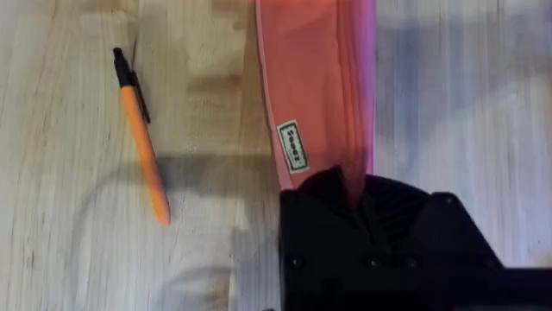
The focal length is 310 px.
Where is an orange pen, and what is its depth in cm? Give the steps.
Pixel: (134, 107)
Opposite edges: (118, 48), (168, 224)
Span in the image = √((168 − 118)² + (224 − 48)²) = 183 px
Physical span ≈ 14.6 cm
Distance from the camera = focal length × physical span ÷ span in the image = 310 × 14.6 ÷ 183 = 24.7 cm
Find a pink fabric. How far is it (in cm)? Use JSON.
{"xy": [316, 34], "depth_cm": 19.5}
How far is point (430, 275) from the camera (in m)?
0.104
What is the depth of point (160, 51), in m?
0.263
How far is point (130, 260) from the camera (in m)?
0.241
